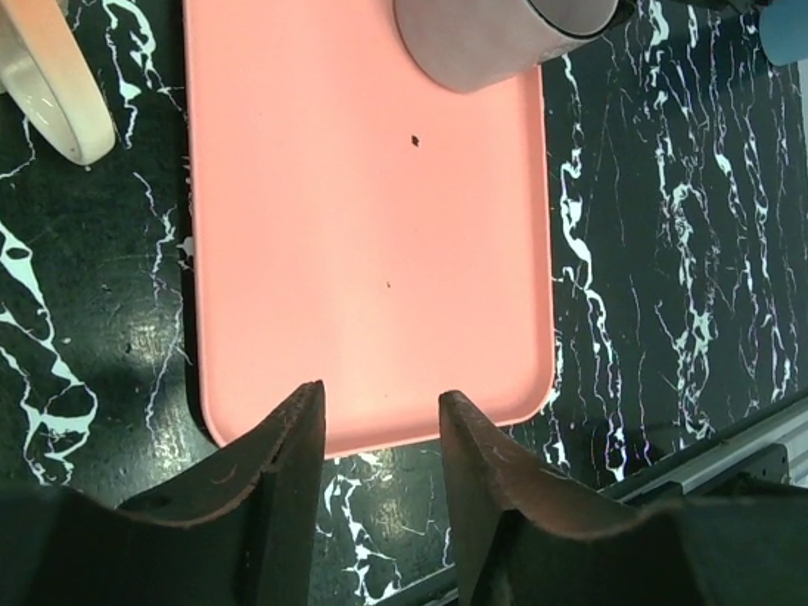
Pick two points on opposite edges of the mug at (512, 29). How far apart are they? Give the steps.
Physical size ~ 10.8 cm
Opposite edges: (398, 29), (605, 29)
Size in pixels = 605 - 398 = 207 px
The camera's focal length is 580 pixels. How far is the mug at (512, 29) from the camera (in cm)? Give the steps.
Depth = focal length * physical size / size in pixels = 580 * 10.8 / 207 = 30.3 cm
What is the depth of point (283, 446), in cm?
9.8
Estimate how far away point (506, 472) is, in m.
0.089
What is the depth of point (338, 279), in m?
0.293
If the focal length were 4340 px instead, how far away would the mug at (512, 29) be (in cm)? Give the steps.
Depth = focal length * physical size / size in pixels = 4340 * 10.8 / 207 = 226.4 cm
